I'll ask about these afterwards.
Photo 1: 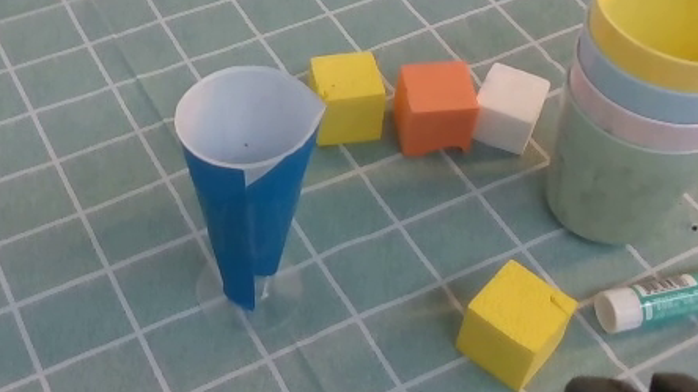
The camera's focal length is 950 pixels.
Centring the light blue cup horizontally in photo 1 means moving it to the left.
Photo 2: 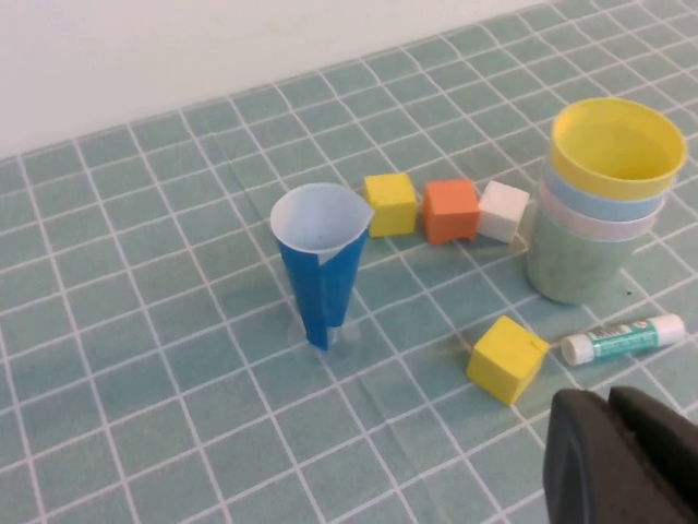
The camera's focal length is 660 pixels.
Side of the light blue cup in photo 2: right.
